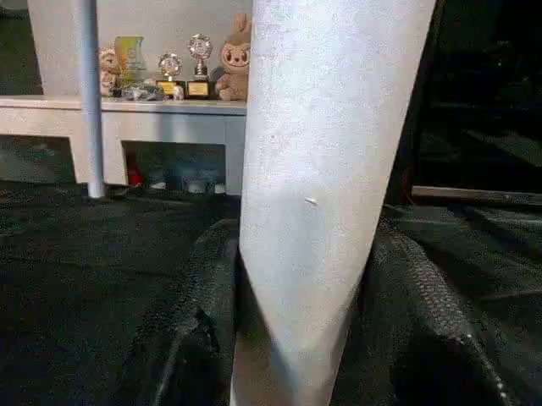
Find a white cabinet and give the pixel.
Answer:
[127, 113]

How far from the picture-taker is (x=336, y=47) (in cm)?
6.3

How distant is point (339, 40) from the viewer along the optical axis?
0.06 m
